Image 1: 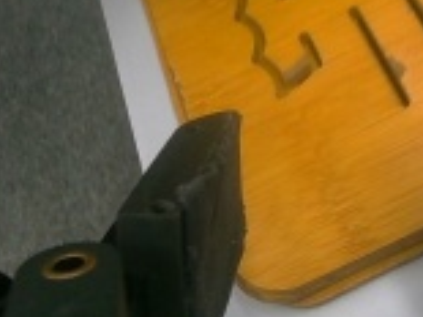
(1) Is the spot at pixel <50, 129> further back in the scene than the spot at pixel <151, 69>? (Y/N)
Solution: Y
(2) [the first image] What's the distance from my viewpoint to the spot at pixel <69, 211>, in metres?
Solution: 0.982
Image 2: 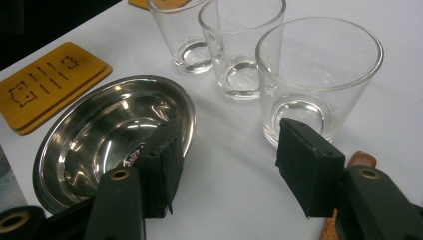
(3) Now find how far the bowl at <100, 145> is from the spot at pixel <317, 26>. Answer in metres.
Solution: 0.218
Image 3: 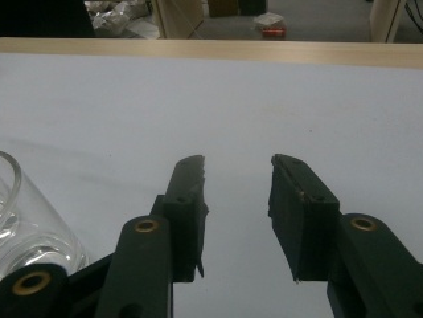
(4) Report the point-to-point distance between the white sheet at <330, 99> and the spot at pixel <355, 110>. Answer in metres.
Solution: 0.025
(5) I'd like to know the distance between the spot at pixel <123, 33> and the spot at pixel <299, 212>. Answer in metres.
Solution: 2.391
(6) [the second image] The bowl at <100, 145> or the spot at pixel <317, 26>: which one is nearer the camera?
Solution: spot at pixel <317, 26>
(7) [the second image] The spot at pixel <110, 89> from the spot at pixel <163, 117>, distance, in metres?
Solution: 0.058
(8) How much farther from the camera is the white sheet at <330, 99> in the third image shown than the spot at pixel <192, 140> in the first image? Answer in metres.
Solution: 0.178
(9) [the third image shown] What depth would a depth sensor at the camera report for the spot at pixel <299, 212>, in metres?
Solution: 0.075
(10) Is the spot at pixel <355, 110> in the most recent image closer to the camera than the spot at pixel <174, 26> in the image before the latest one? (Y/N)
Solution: N
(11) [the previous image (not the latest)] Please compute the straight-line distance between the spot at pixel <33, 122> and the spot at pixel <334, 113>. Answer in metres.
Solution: 0.327
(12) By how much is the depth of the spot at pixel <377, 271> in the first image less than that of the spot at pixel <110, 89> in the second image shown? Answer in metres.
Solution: 0.076
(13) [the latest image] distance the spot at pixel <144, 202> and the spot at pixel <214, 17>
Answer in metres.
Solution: 2.262
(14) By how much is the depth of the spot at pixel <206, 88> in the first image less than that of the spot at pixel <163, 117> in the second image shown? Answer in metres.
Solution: 0.052
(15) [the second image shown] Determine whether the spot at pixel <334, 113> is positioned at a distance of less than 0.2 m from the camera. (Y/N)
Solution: Y
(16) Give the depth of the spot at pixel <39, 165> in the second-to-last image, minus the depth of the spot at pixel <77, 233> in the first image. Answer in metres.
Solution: -0.790
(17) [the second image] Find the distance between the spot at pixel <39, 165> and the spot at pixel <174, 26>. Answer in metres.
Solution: 0.172
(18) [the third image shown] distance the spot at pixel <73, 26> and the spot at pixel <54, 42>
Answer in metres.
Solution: 1.022
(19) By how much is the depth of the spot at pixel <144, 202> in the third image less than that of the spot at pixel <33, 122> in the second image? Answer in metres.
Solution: 0.052
